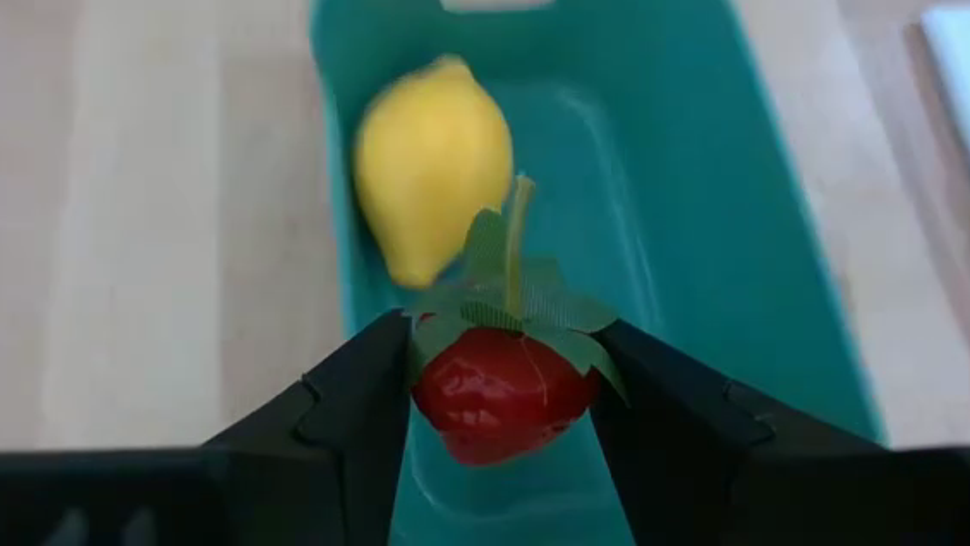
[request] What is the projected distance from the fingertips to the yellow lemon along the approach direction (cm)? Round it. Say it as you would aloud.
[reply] Four centimetres
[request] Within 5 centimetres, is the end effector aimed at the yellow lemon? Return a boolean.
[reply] True
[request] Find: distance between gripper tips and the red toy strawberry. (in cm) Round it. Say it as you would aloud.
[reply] Three centimetres
